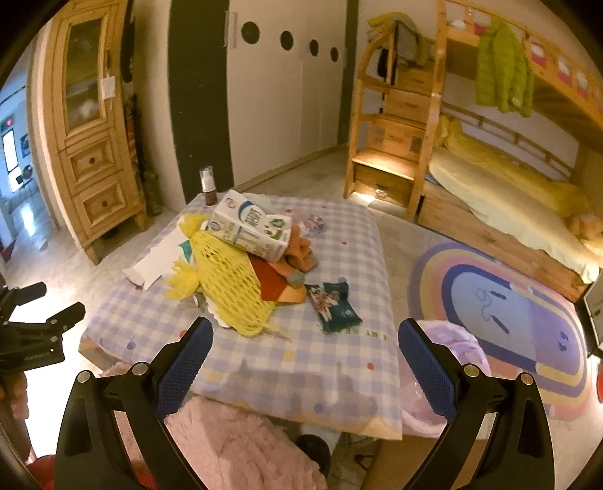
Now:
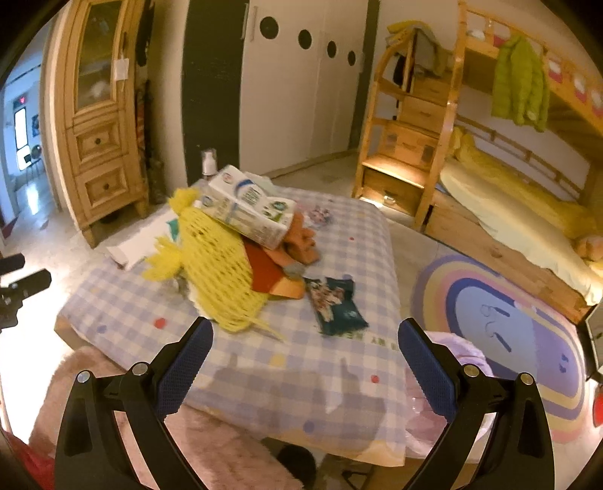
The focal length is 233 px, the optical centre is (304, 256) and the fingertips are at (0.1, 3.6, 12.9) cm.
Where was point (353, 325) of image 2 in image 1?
[349, 322]
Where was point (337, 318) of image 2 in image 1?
[335, 317]
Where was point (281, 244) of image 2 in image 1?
[282, 256]
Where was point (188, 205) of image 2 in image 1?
[197, 229]
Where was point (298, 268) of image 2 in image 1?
[299, 277]
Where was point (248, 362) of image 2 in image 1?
[264, 360]
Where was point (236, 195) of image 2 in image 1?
[239, 218]
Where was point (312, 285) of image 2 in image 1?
[312, 290]
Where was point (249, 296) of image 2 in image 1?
[260, 305]
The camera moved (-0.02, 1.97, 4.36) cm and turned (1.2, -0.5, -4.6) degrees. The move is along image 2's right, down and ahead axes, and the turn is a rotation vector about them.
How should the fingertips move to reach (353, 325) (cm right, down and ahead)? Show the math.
Same point in image 1: (349, 322)
Lens distortion: small
Without the rotation = (349, 322) rotated by (-1.2, 0.5, 4.6) degrees = (346, 331)
Disparity in x = 346 - 353 = -7 px, too small to triangulate
Depth ≈ 23.1 cm
Right of the camera ≈ 5.1 cm
Down from the camera ≈ 7.1 cm
Offset = (right, down, depth) - fingertips = (5.1, 7.1, 23.1) - (0.1, 3.6, 12.9) = (5.0, 3.5, 10.2) cm
Would the fingertips close on that exact spot? no
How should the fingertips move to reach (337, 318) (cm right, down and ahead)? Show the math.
Same point in image 1: (335, 317)
Lens distortion: small
Without the rotation = (335, 317) rotated by (-1.2, 0.5, 4.6) degrees = (332, 325)
Disparity in y = 325 - 318 = 7 px, too small to triangulate
Depth ≈ 23.3 cm
Right of the camera = (x - centre x) · depth / focal length = (337 - 304) · 23.3 / 233 = 3.3 cm
Down from the camera = (y - centre y) · depth / focal length = (318 - 256) · 23.3 / 233 = 6.2 cm
Offset = (right, down, depth) - fingertips = (3.3, 6.2, 23.3) - (0.1, 3.6, 12.9) = (3.2, 2.6, 10.4) cm
Would the fingertips close on that exact spot? no
